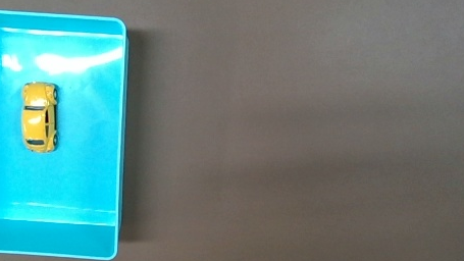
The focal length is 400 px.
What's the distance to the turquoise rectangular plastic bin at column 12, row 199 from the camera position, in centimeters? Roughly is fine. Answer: about 63 cm
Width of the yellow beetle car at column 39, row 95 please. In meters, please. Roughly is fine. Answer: about 0.05 m
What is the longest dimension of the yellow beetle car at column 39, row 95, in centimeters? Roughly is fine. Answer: about 10 cm
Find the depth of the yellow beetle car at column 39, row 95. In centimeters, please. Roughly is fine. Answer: about 57 cm
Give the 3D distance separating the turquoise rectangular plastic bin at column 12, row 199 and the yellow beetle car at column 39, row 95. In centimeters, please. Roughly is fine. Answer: about 18 cm
